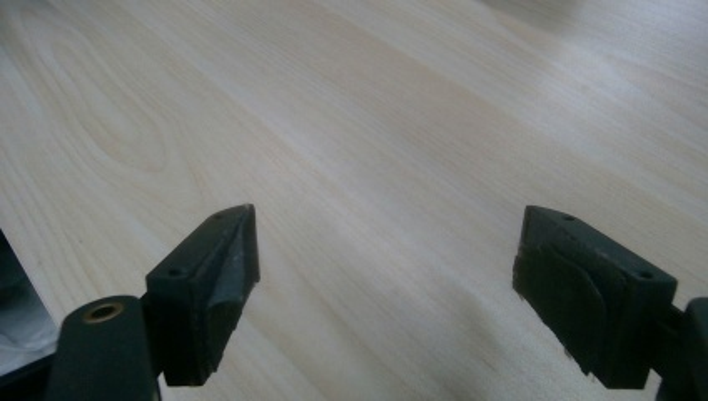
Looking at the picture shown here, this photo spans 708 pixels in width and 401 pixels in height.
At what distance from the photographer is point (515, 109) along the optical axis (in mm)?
170

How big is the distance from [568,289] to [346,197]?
9.2 centimetres

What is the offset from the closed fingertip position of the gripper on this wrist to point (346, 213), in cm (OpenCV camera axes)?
(-1.2, -0.1, 3.7)

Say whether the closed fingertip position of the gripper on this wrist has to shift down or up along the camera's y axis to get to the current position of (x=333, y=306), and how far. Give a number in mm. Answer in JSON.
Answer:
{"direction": "down", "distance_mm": 32}

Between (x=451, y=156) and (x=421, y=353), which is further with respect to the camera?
(x=451, y=156)

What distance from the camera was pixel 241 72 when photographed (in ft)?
0.624

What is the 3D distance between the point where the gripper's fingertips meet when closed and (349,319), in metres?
0.041

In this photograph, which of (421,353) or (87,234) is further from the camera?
(87,234)

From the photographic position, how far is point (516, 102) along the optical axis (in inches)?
6.77

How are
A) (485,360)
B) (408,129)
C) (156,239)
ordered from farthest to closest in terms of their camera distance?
1. (408,129)
2. (156,239)
3. (485,360)

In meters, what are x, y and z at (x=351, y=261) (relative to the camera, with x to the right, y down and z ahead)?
(-0.001, 0.023, 0.139)

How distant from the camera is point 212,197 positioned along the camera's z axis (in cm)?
15.5

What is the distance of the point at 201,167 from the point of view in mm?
163

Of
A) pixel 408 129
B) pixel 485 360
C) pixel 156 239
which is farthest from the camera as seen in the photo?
pixel 408 129

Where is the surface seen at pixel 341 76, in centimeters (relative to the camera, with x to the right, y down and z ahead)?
(-0.6, -6.3, 18.6)

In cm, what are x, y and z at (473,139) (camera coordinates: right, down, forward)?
(5.4, -2.7, 16.3)

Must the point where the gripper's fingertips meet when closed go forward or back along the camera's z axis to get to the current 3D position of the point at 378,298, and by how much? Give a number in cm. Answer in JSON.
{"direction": "forward", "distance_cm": 2.0}

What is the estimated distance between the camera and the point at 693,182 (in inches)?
5.83

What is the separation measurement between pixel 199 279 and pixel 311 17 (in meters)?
0.187

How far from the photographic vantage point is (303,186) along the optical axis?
0.156m

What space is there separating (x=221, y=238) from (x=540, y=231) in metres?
0.074

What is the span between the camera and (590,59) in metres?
0.183

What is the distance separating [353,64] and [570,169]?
115mm

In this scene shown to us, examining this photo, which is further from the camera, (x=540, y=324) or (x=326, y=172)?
(x=326, y=172)

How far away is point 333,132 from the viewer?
169mm

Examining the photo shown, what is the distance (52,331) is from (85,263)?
0.026 metres

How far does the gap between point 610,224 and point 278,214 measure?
13.2cm
